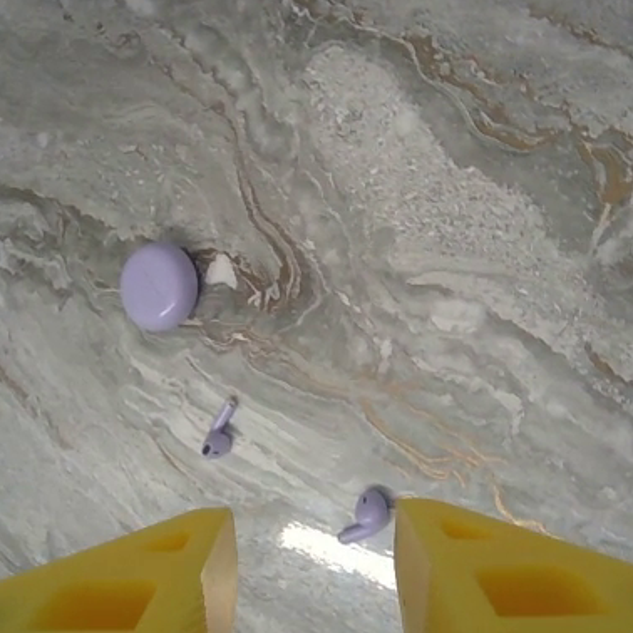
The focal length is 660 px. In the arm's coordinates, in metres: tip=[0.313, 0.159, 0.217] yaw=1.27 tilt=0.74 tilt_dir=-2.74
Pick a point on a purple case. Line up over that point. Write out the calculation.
Purple case: pixel (158, 287)
Where the gripper would land: (566, 407)
Offset right in the picture ≈ -0.203 m
Offset up in the picture ≈ 0.057 m
Picture right, in the arm's axes = (cos(yaw), sin(yaw)) = (cos(1.27), sin(1.27)) = (0.296, 0.955)
Picture up, in the arm's axes = (-sin(yaw), cos(yaw)) = (-0.955, 0.296)
Move = offset right · picture right + offset up · picture up = -0.203 · (0.296, 0.955) + 0.057 · (-0.955, 0.296) = (-0.115, -0.177) m
New position = tip + move = (0.313, 0.159) + (-0.115, -0.177) = (0.198, -0.018) m
Distance to move = √((-0.115)² + (-0.177)²) = 0.211 m
Lined up already (within 0.02 m)? 0.211 ≥ 0.02, so no
